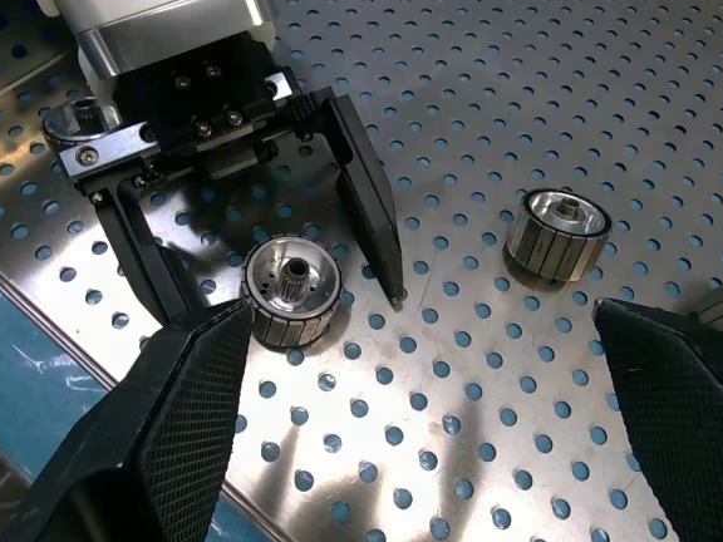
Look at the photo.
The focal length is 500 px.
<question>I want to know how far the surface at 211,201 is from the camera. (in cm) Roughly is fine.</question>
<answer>About 21 cm.</answer>
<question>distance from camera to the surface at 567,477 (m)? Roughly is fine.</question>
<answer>About 0.17 m.</answer>
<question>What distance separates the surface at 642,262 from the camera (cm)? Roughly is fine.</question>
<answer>About 22 cm.</answer>
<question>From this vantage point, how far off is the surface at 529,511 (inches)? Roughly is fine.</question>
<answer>About 7 in.</answer>
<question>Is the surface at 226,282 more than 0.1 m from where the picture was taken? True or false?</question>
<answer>True.</answer>
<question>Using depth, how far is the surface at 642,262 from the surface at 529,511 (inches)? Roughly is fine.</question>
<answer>About 5 in.</answer>
